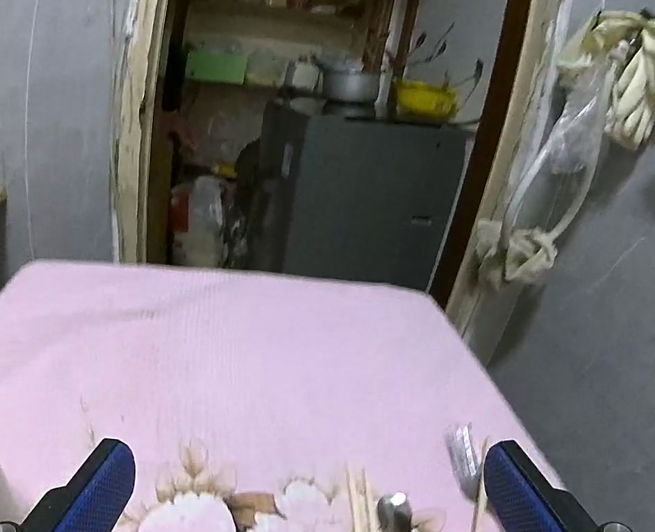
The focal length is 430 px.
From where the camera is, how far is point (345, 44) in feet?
6.023

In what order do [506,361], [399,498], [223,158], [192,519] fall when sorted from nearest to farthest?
[192,519] < [399,498] < [506,361] < [223,158]

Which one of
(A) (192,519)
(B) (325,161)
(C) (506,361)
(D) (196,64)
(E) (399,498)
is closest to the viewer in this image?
(A) (192,519)

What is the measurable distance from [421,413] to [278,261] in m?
0.956

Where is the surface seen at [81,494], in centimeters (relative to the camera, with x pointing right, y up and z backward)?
(-5.3, -4.7, -7.0)

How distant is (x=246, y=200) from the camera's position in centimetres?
163.3

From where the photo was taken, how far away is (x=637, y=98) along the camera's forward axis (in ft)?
1.747

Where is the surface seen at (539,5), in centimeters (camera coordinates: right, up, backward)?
(42.5, 54.1, -66.9)

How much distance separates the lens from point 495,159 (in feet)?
2.709

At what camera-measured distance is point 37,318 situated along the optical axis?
296 mm

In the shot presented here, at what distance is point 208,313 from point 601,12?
799 mm

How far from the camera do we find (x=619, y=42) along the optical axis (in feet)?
1.767

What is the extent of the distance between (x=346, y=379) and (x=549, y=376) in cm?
66.3

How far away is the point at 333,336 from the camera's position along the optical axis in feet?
1.238

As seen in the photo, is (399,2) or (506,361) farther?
(399,2)

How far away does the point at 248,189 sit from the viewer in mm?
1629

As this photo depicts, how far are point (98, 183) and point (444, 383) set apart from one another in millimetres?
601

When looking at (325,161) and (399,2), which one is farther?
(399,2)

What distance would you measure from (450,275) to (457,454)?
0.728 metres

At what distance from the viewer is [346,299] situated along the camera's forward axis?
443 millimetres

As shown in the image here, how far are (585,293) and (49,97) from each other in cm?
100.6

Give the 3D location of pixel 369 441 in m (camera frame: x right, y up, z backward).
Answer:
(0.030, -0.119, -0.273)
